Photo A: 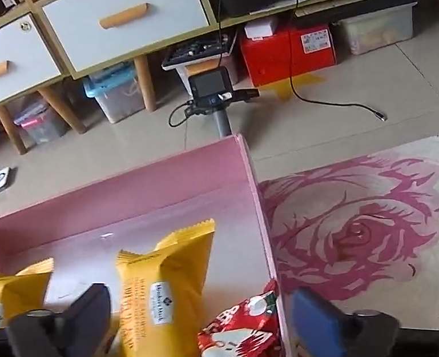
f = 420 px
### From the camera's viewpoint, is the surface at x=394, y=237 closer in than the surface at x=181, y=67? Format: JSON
{"value": true}

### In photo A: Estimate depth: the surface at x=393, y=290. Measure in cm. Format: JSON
{"value_cm": 22.5}

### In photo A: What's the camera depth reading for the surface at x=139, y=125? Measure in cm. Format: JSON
{"value_cm": 110.7}

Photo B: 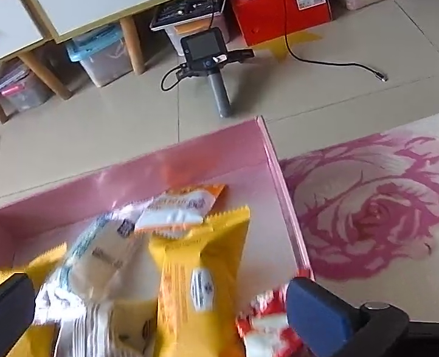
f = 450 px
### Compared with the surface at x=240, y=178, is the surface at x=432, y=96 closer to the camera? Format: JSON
{"value": false}

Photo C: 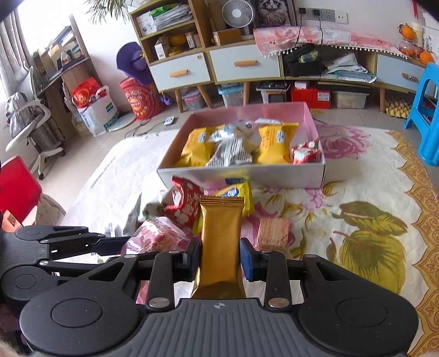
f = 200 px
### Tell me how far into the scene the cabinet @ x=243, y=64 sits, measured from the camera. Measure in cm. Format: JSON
{"value_cm": 90.8}

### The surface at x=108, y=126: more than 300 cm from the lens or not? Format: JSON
{"value": false}

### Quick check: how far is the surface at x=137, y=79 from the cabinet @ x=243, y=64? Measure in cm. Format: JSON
{"value_cm": 70.8}

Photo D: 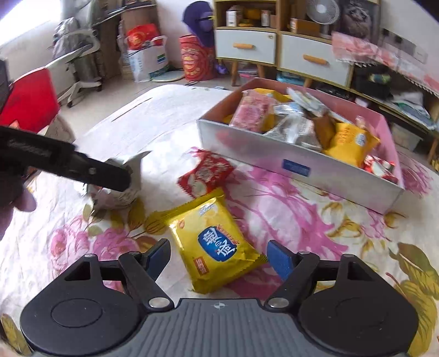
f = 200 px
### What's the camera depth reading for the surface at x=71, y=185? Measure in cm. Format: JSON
{"value_cm": 24.3}

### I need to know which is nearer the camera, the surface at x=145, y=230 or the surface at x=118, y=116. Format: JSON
{"value": "surface at x=145, y=230"}

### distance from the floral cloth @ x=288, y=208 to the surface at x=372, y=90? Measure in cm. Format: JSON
{"value_cm": 95.7}

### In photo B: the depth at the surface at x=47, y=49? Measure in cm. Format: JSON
{"value_cm": 109.8}

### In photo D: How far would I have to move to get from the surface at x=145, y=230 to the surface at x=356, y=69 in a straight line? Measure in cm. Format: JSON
{"value_cm": 105.5}

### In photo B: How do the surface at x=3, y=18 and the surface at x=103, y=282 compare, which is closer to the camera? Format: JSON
{"value": "surface at x=103, y=282"}

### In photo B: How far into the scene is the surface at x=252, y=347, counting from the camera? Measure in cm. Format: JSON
{"value_cm": 21.2}

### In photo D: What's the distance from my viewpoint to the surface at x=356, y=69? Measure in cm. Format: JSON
{"value_cm": 65.9}

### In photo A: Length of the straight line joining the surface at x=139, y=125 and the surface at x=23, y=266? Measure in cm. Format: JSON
{"value_cm": 80.4}

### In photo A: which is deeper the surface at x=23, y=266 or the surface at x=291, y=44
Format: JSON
{"value": "surface at x=291, y=44"}

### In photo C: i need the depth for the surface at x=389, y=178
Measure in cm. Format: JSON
{"value_cm": 24.5}

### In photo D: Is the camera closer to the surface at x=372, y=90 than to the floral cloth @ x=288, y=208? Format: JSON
{"value": false}

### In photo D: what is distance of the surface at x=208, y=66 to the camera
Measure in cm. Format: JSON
{"value_cm": 120.6}

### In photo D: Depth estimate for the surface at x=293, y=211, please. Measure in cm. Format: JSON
{"value_cm": 19.3}

